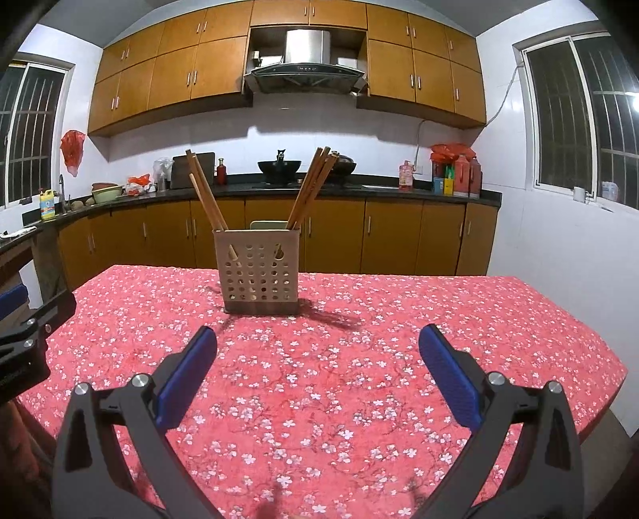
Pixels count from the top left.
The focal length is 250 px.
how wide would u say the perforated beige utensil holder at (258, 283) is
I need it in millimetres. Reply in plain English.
To fit around the perforated beige utensil holder at (258, 283), the fingers should spread 128 mm.

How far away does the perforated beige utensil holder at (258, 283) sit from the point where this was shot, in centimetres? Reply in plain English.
The estimated depth of the perforated beige utensil holder at (258, 283) from the camera is 38.3 cm.

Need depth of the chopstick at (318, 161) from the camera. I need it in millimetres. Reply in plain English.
The chopstick at (318, 161) appears at a camera distance of 302 mm.

